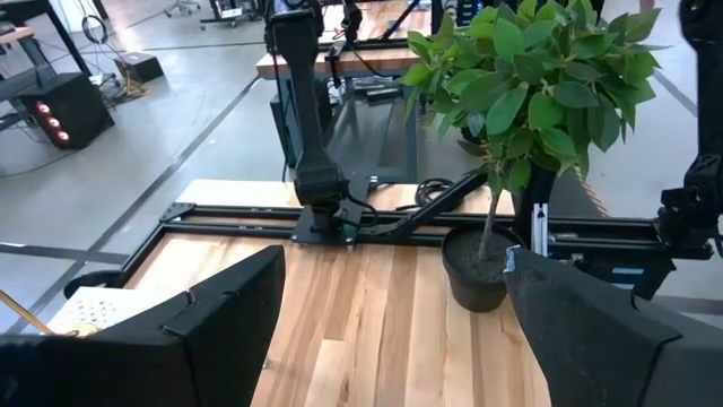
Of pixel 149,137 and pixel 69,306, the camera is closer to pixel 69,306.
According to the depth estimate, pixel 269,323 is 9 cm from the camera.
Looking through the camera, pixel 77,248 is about 211 cm away.
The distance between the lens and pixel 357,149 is 227 cm.
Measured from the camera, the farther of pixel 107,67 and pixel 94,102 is pixel 107,67.
